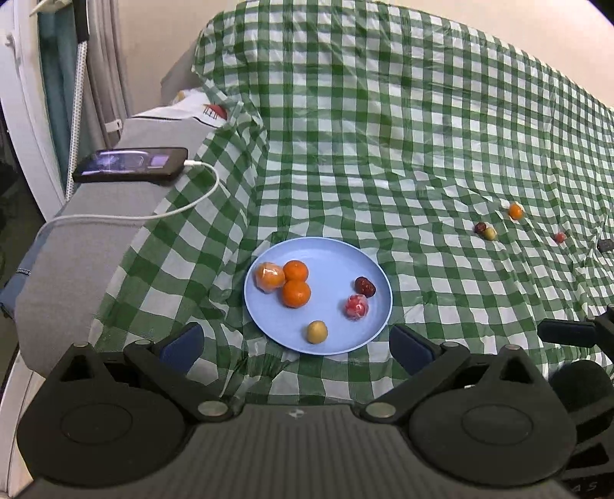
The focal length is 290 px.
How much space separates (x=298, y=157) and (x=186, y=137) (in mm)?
310

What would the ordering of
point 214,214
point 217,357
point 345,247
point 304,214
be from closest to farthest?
point 217,357, point 214,214, point 345,247, point 304,214

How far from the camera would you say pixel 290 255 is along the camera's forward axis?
439 mm

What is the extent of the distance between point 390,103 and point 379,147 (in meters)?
0.12

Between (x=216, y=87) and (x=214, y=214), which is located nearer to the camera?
(x=214, y=214)

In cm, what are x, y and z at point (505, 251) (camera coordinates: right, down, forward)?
(42.9, -1.0, 48.0)

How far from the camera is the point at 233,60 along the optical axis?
559mm

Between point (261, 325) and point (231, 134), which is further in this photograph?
point (231, 134)

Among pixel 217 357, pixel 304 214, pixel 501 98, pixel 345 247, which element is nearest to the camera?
pixel 217 357

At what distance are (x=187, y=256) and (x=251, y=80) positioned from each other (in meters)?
0.51

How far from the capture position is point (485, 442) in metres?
0.04

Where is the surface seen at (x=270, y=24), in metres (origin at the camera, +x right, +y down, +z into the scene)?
(-0.067, -0.559, 0.522)

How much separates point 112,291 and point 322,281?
283 mm

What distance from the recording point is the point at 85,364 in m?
0.07

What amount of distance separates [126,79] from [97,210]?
0.81 meters

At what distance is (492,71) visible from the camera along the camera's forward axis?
0.54 metres

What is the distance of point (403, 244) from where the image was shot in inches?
18.90

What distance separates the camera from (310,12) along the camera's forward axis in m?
0.51

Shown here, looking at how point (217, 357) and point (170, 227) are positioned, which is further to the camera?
point (170, 227)

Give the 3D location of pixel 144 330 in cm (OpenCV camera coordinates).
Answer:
(-12.5, 6.0, 20.4)

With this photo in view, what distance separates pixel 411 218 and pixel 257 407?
54.6cm

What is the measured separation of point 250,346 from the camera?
32.2 cm

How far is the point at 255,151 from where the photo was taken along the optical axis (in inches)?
23.56
